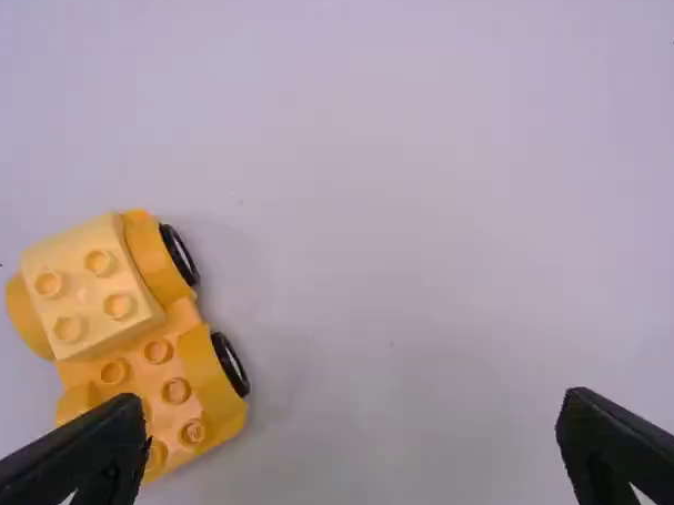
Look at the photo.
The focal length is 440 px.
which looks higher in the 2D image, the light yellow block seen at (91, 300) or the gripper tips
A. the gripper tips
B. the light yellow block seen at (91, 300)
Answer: B
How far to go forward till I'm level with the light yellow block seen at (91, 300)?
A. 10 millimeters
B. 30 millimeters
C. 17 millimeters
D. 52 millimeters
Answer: D
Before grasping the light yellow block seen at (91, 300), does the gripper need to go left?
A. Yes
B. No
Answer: A
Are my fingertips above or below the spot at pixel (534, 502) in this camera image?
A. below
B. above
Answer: B
